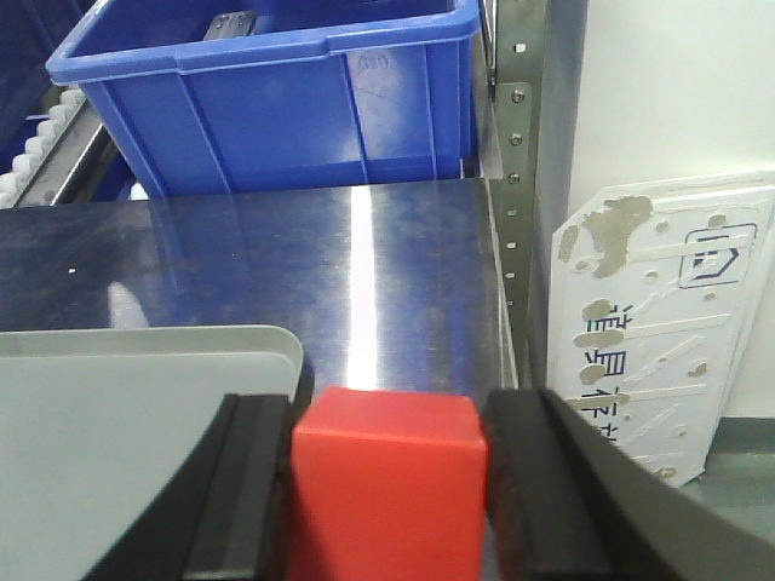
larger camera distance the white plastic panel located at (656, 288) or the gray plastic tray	The white plastic panel.
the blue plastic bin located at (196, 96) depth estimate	20 inches.
